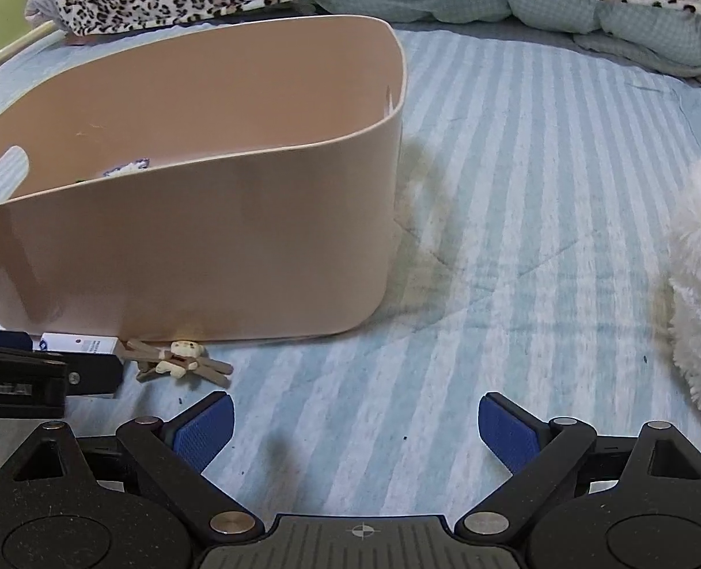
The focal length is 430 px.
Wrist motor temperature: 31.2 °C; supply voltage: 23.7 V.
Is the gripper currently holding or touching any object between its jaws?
No, the gripper's jaws are open and nothing is held between them.

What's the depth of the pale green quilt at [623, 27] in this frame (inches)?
Approx. 17.5in

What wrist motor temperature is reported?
31.2 °C

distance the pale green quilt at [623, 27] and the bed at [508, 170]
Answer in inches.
Approx. 16.8in

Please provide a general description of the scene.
A large beige plastic bin rests on a light blue and white striped fabric surface, with a small brown and cream item lying in front of it. A fluffy white item is partly visible at the right edge, and bunched bedding lies in the background. The dark jaws of a gripper with blue pads extend into the foreground.

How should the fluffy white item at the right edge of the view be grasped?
Gently, with a soft, wide grip.

